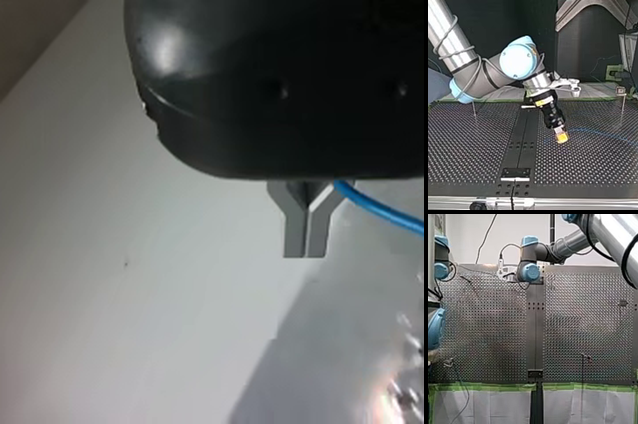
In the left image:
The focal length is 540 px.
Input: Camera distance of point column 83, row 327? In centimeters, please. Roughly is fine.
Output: approx. 129 cm
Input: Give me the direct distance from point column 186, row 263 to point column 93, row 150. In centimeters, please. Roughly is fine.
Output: approx. 66 cm
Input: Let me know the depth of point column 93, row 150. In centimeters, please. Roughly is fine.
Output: approx. 172 cm
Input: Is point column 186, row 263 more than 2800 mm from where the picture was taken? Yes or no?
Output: no
